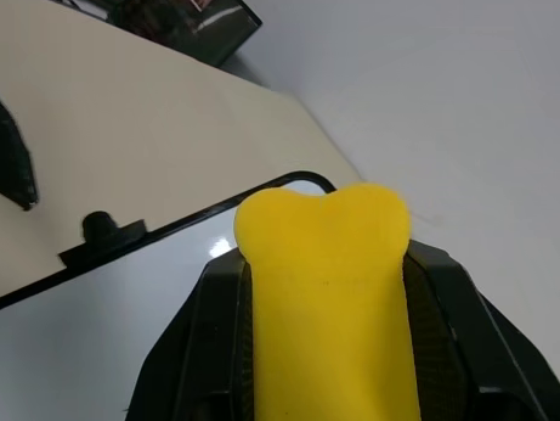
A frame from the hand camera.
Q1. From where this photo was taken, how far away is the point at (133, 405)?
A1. roughly 2.4 inches

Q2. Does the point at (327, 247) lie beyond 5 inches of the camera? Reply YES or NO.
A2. NO

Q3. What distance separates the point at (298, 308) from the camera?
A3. roughly 3.5 inches

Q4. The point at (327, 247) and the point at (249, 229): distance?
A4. roughly 0.6 inches

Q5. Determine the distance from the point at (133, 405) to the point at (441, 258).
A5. roughly 2.3 inches

